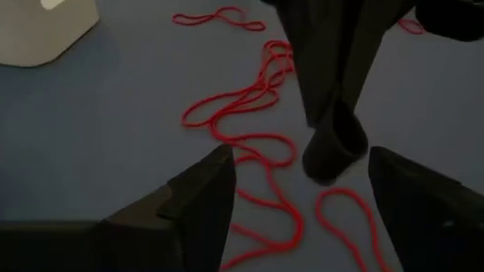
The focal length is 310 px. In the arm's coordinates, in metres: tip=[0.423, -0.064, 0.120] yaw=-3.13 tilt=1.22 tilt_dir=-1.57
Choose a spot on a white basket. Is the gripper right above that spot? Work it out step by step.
White basket: at (36, 12)
Where the gripper would land: (306, 162)
Gap right in the image ≈ -0.250 m
Gap up in the image ≈ 0.218 m
Image right, in the arm's axes = (cos(yaw), sin(yaw)) = (cos(-3.13), sin(-3.13)) = (-1.000, -0.012)
Image up, in the arm's axes = (-sin(yaw), cos(yaw)) = (0.012, -1.000)
Move = gap right * image right + gap up * image up = -0.250 * (-1.000, -0.012) + 0.218 * (0.012, -1.000) = (0.253, -0.215) m
Goal = tip + move = (0.423, -0.064) + (0.253, -0.215) = (0.676, -0.279) m
Length of the move = sqrt(0.253^2 + (-0.215)^2) = 0.332 m
Lined up (within 0.02 m)? 0.332 >= 0.02, so no
